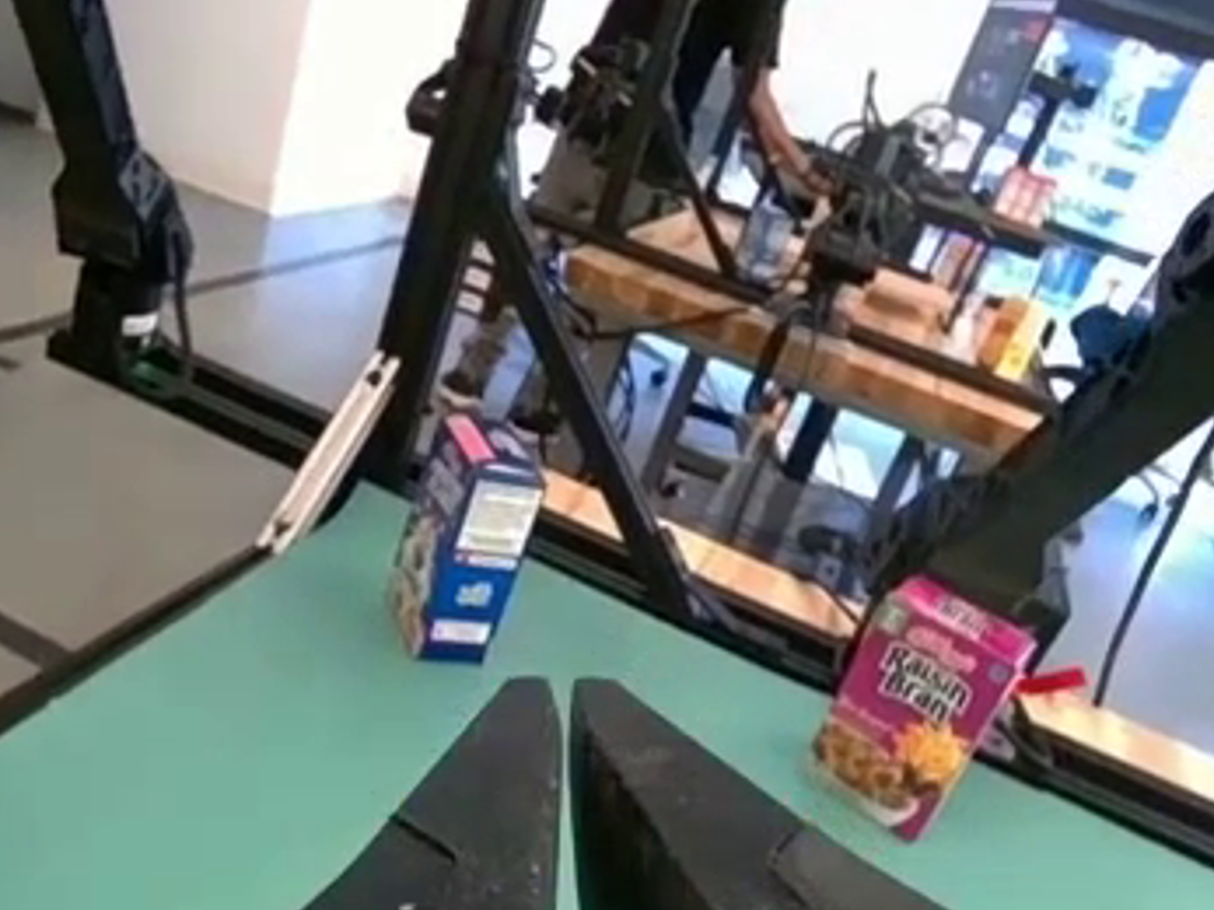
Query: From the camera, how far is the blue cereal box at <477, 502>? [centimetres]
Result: about 59.3 cm
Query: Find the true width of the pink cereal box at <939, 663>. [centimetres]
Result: about 7.1 cm
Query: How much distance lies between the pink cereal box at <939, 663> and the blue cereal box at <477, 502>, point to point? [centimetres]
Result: about 25.3 cm
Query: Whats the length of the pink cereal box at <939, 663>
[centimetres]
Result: about 12.3 cm
